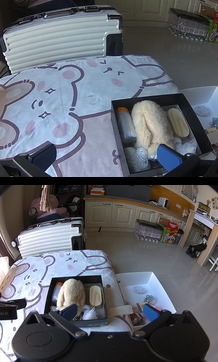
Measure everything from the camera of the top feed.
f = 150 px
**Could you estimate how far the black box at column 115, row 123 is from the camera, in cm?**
Close to 32.4 centimeters.

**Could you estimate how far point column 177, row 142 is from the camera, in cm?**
Close to 30.6 centimeters.

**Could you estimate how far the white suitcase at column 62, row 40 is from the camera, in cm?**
Close to 53.9 centimeters.

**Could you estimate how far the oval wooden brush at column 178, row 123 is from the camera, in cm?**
Close to 35.7 centimeters.

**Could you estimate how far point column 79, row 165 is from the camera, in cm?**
Close to 30.0 centimeters.

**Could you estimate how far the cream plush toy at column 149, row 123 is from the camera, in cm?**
Close to 30.1 centimeters.

